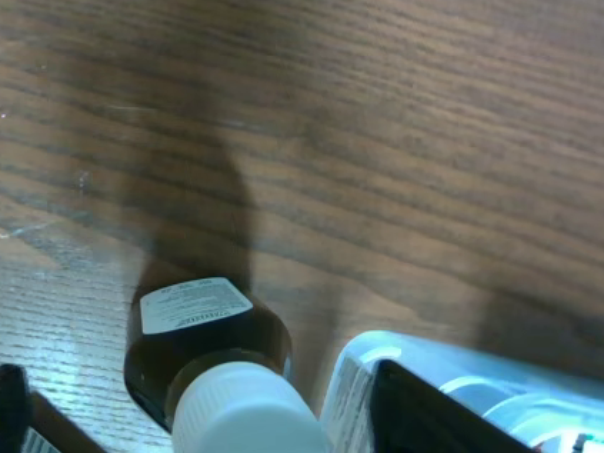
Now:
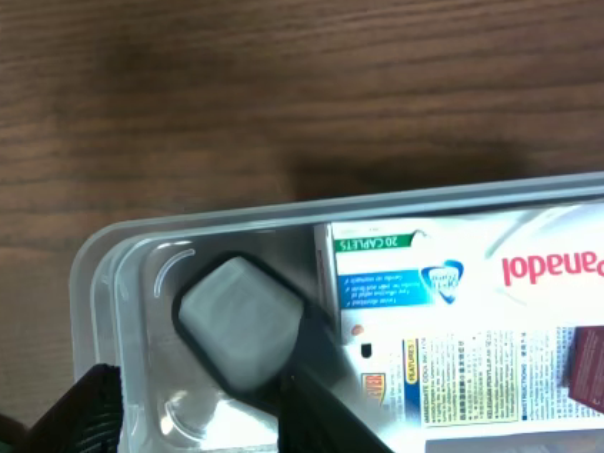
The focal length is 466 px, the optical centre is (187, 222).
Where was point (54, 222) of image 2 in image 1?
[254, 261]
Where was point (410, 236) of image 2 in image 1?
out of view
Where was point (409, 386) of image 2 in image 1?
out of view
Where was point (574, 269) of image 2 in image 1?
out of view
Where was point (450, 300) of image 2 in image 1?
out of view
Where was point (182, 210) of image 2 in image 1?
[392, 297]
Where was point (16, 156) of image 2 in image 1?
[240, 169]
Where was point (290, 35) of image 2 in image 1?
[568, 152]
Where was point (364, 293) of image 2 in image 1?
out of view
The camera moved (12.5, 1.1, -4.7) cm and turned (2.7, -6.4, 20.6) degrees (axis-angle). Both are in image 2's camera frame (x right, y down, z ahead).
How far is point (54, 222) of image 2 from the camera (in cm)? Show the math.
In image 1: (254, 261)
Lens distortion: small
Without the rotation = (254, 261) rotated by (-2.7, 6.4, -20.6) degrees = (321, 248)
Shift in x = 321 - 54 = 267 px
Pixels from centre = 321 - 187 = 134 px
Depth = (focal length * move right - pixels from centre * move ahead) / shift = (466 * 12.5 - 134 * (-4.7)) / 267 = (5825 - (-629.8)) / 267 = 6454.8 / 267 = 24.2 cm
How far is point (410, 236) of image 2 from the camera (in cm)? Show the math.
In image 1: out of view, so can't triangulate
Estimated depth: about 18.3 cm
